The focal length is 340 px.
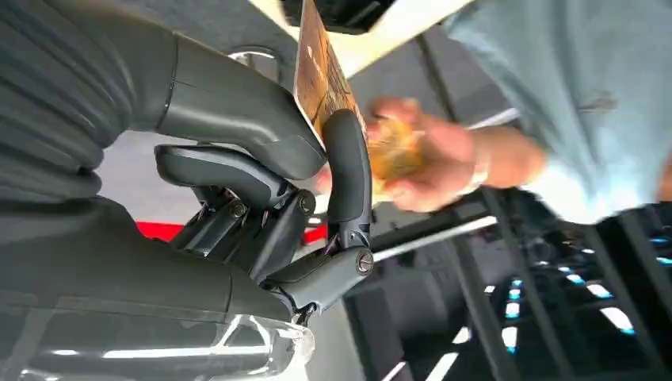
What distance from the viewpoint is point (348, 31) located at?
18.02 inches

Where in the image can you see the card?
(317,75)

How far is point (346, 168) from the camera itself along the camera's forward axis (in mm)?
135

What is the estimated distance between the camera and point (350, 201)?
0.136 meters

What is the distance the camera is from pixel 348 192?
0.446 feet
